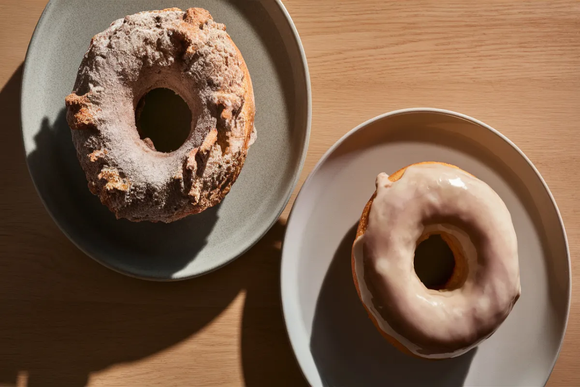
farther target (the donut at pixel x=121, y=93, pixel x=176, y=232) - pixel x=176, y=232
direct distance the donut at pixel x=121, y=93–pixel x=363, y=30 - 13 cm
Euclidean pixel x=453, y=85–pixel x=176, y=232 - 17 cm
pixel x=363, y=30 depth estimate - 26 cm
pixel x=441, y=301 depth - 22 cm
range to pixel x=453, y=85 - 26 cm
